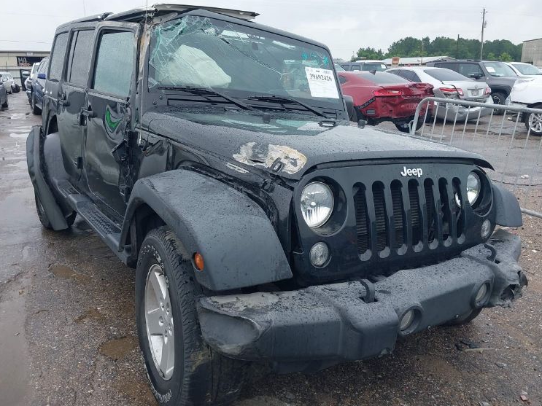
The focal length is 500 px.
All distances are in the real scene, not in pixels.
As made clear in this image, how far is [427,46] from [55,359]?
261ft

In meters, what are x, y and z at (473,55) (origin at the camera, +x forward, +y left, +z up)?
(74.01, -29.97, 21.89)

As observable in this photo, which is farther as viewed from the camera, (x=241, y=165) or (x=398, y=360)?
(x=398, y=360)

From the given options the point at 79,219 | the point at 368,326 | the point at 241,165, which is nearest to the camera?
the point at 368,326

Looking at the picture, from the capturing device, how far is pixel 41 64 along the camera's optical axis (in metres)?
16.1

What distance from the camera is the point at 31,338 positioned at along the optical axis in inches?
127

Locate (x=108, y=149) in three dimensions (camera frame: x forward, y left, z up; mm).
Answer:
(3621, 1177, 385)

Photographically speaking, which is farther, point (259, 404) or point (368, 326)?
point (259, 404)

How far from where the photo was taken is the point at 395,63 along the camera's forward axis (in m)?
30.6

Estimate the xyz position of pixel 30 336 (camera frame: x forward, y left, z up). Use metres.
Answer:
(3.26, 1.56, -0.86)

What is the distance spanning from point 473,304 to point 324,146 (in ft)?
3.44

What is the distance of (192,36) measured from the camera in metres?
3.29

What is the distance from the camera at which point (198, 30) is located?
332cm

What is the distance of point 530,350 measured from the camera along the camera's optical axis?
3.28 metres

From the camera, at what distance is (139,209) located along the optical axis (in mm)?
2808

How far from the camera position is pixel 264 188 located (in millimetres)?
2292

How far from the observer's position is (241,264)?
2037 millimetres

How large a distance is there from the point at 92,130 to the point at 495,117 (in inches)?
514

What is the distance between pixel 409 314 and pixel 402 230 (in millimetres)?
454

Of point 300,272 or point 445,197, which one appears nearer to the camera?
point 300,272

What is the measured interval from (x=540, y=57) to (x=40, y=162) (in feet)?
226

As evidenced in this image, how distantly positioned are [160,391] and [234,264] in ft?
3.08

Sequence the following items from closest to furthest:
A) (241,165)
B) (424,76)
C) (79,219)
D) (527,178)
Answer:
1. (241,165)
2. (79,219)
3. (527,178)
4. (424,76)
